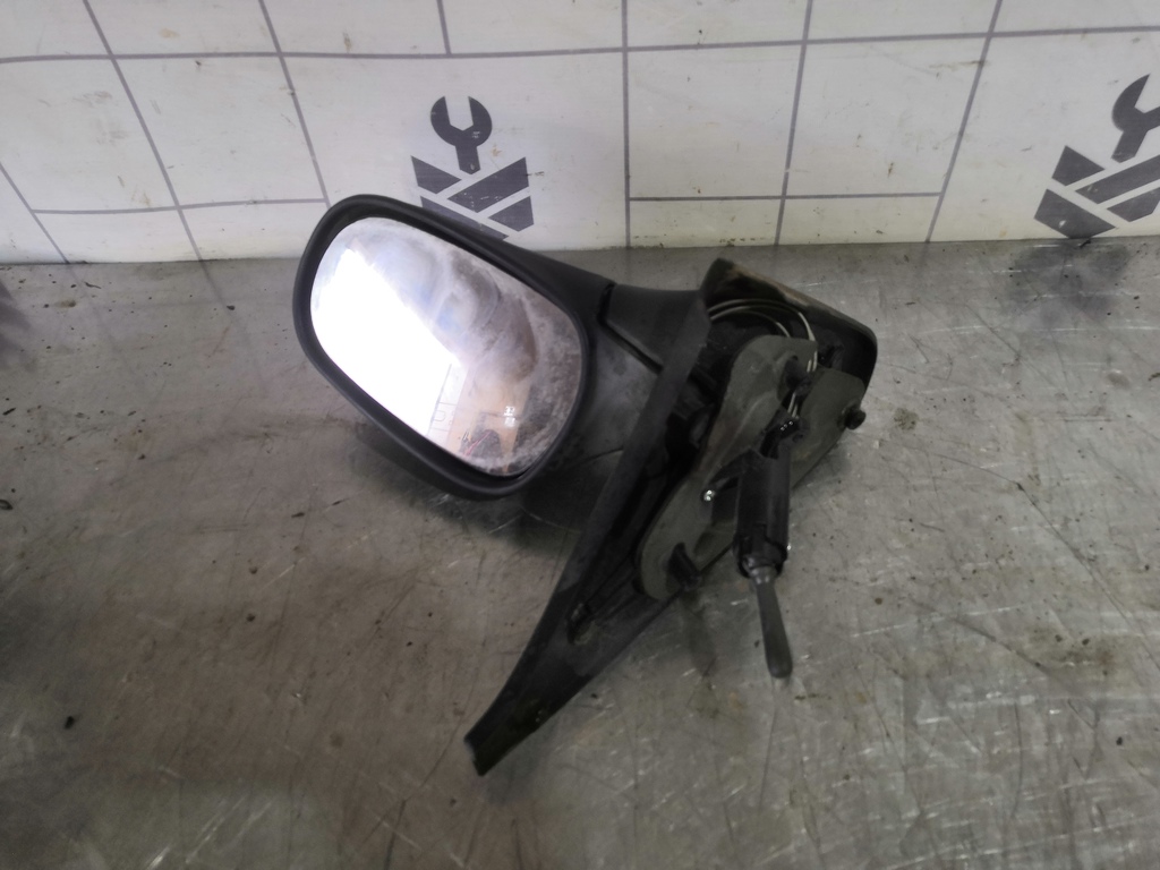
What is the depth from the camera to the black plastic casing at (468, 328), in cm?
48.5
